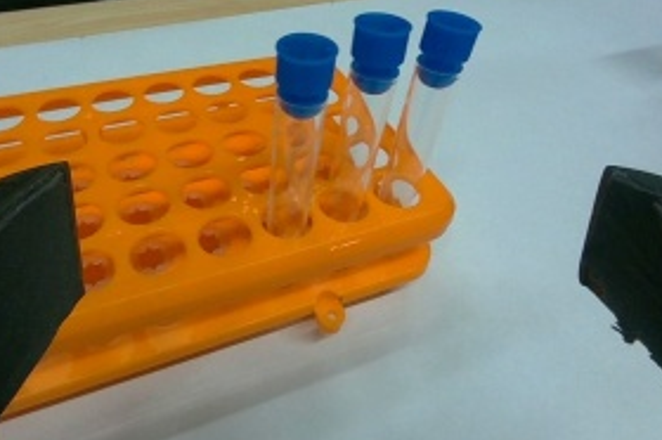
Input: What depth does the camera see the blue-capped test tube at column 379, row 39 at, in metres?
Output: 0.14
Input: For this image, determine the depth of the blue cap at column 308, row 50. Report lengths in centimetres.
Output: 14
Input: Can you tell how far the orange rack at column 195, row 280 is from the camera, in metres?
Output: 0.16
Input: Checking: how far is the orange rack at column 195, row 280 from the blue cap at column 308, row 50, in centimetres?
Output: 8
